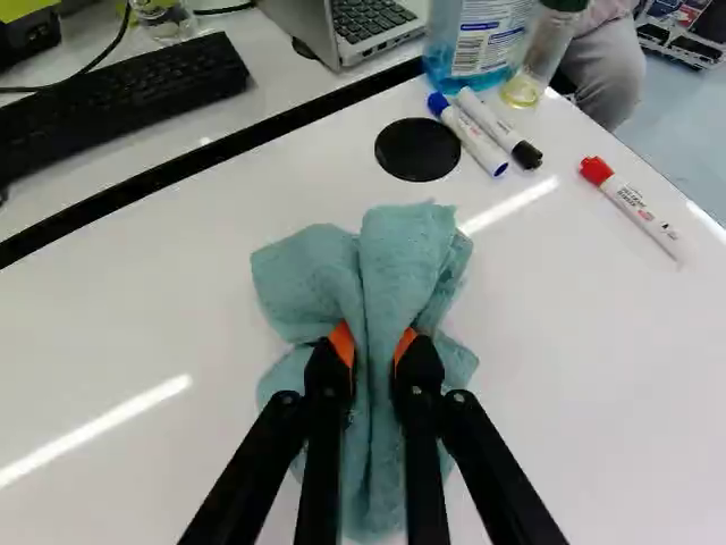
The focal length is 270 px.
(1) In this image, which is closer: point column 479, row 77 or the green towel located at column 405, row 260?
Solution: The green towel located at column 405, row 260
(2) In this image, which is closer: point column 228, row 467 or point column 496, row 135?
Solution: Point column 228, row 467
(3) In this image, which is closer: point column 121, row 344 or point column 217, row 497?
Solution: Point column 217, row 497
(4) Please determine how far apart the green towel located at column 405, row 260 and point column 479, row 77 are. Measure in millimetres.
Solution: About 287 millimetres
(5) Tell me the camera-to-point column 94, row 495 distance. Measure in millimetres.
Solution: About 174 millimetres
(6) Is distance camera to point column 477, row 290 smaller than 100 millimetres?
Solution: No
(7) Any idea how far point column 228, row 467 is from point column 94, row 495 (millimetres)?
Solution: About 176 millimetres
